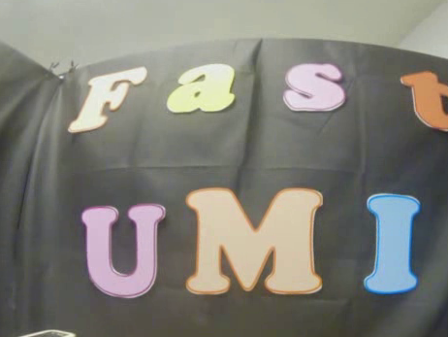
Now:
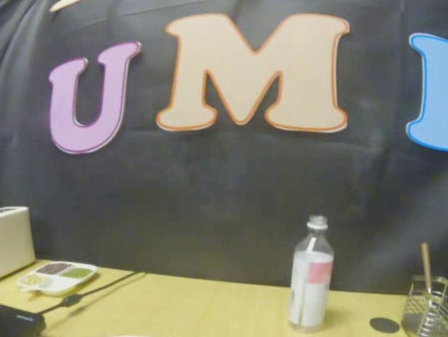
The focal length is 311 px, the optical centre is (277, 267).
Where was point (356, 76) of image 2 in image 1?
[328, 240]
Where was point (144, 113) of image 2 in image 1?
[174, 274]
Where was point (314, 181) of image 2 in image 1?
[300, 326]
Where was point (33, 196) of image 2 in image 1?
[76, 324]
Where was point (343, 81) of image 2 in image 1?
[319, 249]
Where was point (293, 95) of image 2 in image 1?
[283, 267]
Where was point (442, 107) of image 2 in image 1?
[391, 259]
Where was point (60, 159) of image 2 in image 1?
[100, 297]
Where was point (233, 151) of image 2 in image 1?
[242, 308]
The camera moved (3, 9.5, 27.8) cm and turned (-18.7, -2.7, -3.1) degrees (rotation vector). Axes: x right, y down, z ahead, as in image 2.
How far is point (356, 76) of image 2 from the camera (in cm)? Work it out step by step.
Match in image 1: (328, 240)
Lens distortion: too large to triangulate
Estimated depth ≈ 47.0 cm
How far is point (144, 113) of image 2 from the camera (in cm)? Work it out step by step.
Match in image 1: (174, 274)
Lens distortion: too large to triangulate
Estimated depth ≈ 52.9 cm
